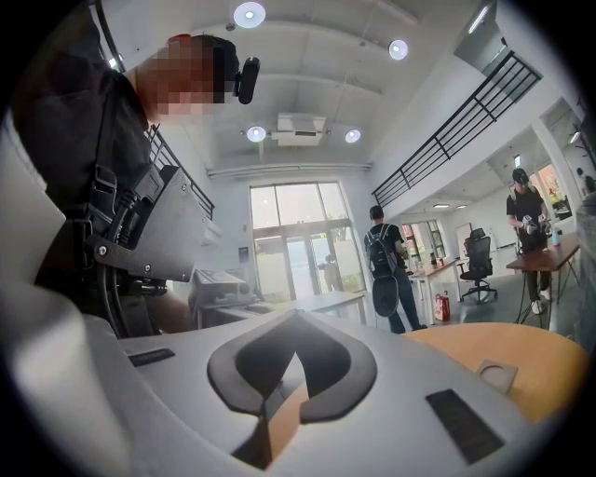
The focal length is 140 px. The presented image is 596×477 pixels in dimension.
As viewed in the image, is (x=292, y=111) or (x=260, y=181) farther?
(x=260, y=181)

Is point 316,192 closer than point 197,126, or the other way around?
point 197,126

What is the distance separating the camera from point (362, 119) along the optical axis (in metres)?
5.07

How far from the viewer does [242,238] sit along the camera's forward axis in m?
5.39

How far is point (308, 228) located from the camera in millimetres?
6368

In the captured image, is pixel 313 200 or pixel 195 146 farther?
pixel 313 200

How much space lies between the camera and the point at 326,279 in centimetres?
588.9

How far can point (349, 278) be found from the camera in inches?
238.74

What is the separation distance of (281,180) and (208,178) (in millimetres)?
3426

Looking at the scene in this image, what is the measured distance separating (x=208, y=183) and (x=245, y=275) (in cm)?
425.0

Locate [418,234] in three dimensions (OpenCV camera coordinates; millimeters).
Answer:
(7596, -156, 7171)

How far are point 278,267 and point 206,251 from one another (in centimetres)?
301.6

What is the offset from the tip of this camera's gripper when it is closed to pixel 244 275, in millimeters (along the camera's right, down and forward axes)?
(-1972, 1390, 4858)

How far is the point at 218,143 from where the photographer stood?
16.877ft

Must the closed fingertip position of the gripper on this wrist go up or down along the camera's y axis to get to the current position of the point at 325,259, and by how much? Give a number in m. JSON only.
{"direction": "down", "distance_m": 0.960}

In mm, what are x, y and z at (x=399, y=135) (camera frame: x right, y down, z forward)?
(4381, -4366, 4455)

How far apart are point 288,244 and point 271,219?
1355 millimetres

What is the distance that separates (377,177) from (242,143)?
686.6cm

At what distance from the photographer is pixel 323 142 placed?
6.23 meters

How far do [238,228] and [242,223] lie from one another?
0.28 metres

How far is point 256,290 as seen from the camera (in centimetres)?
486.6

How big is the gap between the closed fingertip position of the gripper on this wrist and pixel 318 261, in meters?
6.11

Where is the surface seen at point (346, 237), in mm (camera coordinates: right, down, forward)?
(2407, 15, 6584)

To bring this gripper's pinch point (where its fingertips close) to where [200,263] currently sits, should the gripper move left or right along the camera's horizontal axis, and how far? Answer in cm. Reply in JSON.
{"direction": "left", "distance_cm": 376.8}

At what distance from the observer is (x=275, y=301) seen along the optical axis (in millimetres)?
5273
